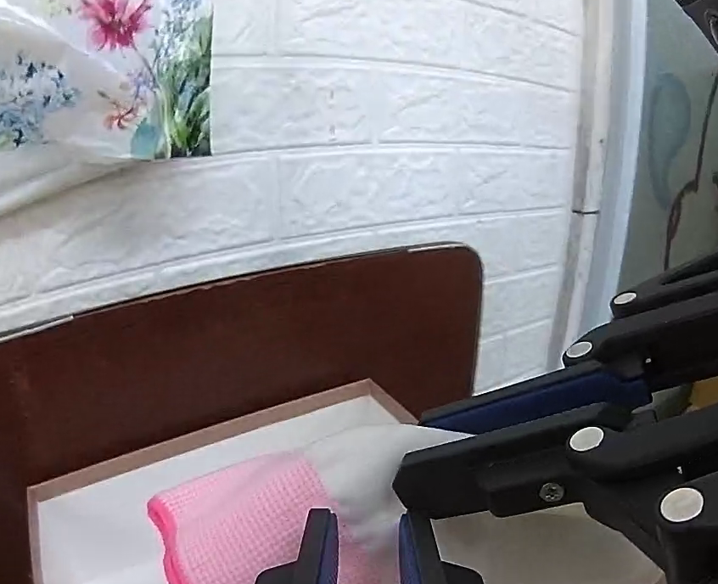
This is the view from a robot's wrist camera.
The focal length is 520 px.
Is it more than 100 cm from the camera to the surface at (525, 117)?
Nope

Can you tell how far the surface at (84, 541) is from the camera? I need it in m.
0.338 m

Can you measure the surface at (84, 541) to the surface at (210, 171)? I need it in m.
0.303 m

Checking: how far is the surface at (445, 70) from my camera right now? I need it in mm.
451 mm

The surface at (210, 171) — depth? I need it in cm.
36.7 cm

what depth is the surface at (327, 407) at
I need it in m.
0.425 m

